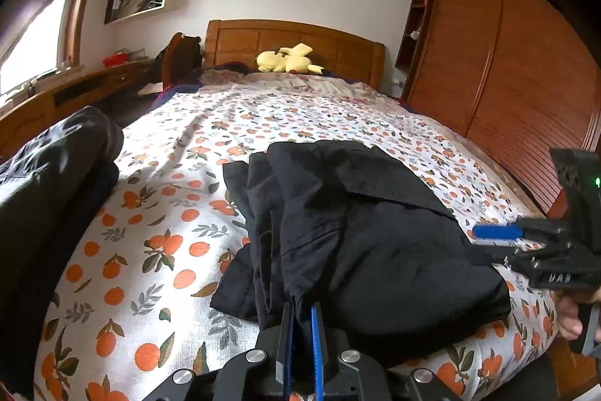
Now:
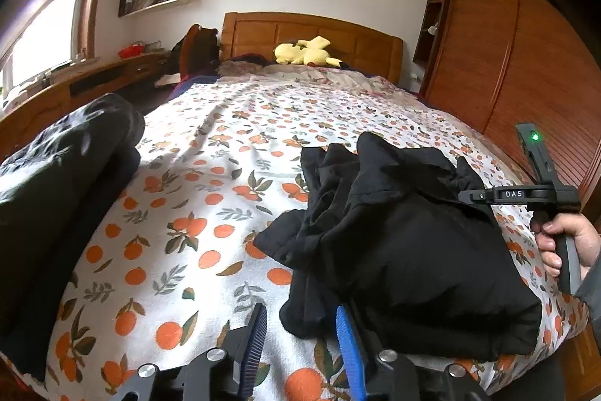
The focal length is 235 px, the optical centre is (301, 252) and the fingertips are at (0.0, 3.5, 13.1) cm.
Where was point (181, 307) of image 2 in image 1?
[158, 328]
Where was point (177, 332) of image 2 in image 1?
[154, 354]
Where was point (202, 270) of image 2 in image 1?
[178, 290]
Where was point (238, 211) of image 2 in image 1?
[214, 227]
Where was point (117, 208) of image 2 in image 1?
[96, 225]
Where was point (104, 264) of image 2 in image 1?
[84, 284]
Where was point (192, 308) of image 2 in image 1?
[168, 329]
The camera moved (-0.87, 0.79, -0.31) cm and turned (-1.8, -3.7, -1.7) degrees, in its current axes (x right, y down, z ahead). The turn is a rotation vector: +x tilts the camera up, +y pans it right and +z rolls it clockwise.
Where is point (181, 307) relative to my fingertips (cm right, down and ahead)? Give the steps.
In image 1: (158, 328)
Lens distortion: too large to triangulate
Depth by eye ≈ 15.5 cm
Right of the camera ≈ -8.9 cm
Down from the camera ≈ 4.1 cm
From the fingertips = (right, down, depth) − fingertips = (-8.9, 4.1, 15.5) − (0.0, 3.5, 13.1) = (-8.9, 0.6, 2.4) cm
Is that point where the fingertips would close? no
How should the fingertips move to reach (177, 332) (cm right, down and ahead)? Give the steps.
In image 1: (154, 354)
Lens distortion: too large to triangulate
Depth by eye ≈ 13.8 cm
Right of the camera ≈ -8.6 cm
Down from the camera ≈ 5.5 cm
From the fingertips = (right, down, depth) − fingertips = (-8.6, 5.5, 13.8) − (0.0, 3.5, 13.1) = (-8.6, 2.0, 0.7) cm
Is that point where the fingertips would close? no
